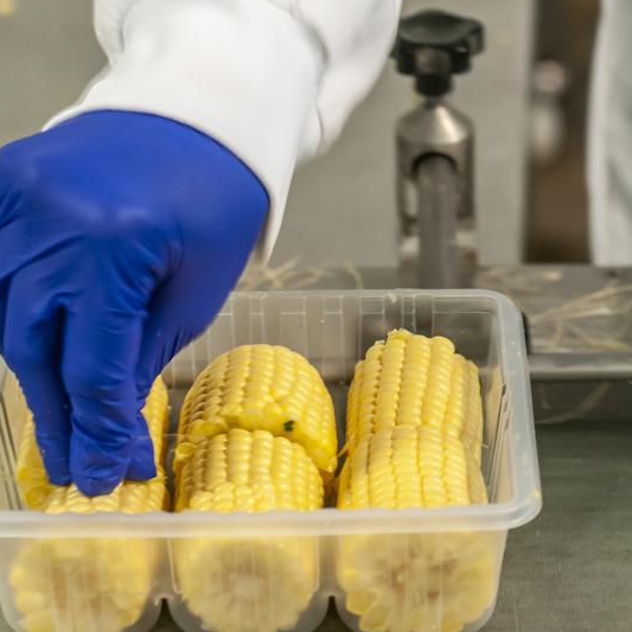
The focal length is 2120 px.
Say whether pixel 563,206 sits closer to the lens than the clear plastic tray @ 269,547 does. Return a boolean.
false
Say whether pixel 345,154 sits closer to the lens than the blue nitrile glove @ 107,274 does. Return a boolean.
false
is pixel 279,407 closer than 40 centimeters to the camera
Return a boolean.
false
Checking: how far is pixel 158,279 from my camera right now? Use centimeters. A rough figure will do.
79 centimeters
